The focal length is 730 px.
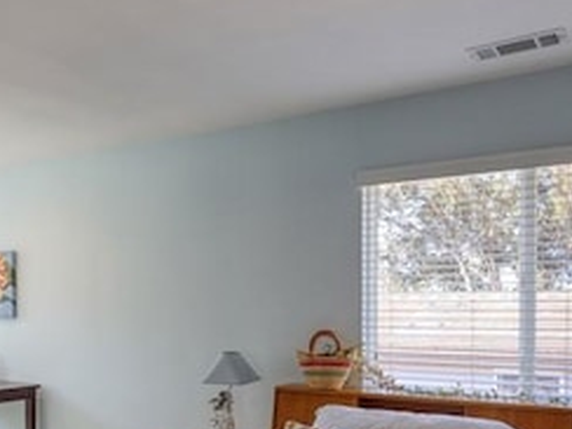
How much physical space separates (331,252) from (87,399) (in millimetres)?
2026

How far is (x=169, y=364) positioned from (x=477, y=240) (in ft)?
6.44

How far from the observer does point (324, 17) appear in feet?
9.84

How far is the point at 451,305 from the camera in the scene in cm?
389

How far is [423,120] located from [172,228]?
1616mm

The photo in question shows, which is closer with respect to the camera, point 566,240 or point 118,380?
point 566,240

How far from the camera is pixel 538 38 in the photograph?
3.41 meters

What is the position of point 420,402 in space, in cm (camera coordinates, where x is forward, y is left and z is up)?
(370, -63, -91)

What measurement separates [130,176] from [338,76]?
5.80ft

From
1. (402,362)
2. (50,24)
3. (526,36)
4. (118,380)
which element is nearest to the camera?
(50,24)

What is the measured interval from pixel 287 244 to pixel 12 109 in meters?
1.72

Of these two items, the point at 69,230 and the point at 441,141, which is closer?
the point at 441,141

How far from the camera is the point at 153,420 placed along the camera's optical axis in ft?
15.2

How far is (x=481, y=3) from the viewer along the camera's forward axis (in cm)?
300

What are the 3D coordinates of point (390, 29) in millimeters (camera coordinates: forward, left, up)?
(3171, -367, 699)

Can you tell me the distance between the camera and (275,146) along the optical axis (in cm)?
445

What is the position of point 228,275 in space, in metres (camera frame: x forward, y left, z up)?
(4.51, 0.35, -0.37)

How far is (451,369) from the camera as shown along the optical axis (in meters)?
3.87

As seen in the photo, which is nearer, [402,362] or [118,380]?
[402,362]

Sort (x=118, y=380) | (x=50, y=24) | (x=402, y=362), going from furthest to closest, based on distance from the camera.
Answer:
(x=118, y=380) > (x=402, y=362) > (x=50, y=24)

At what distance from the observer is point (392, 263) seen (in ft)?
13.3

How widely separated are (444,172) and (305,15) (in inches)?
51.7

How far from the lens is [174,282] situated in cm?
469
